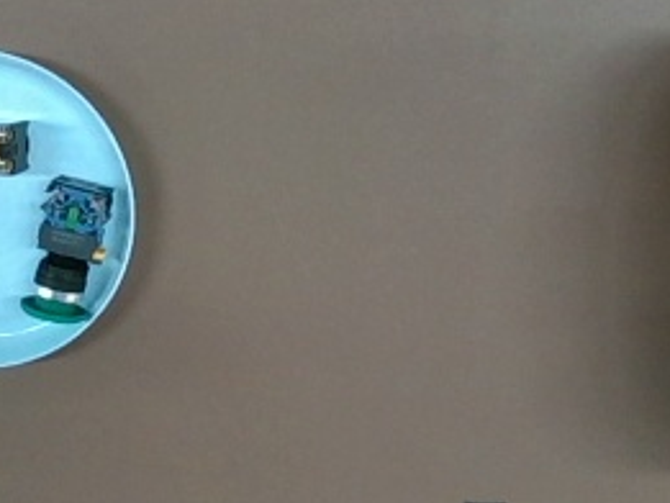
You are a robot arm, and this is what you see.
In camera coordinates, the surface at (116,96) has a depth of 21.8 in.
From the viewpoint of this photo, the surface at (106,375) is 23.3 in away.
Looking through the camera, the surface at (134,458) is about 23.7 in away.
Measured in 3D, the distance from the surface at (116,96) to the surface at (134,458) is 8.6 in.
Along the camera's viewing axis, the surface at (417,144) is 22.3 in out.
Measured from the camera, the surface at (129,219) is 21.7 in away.
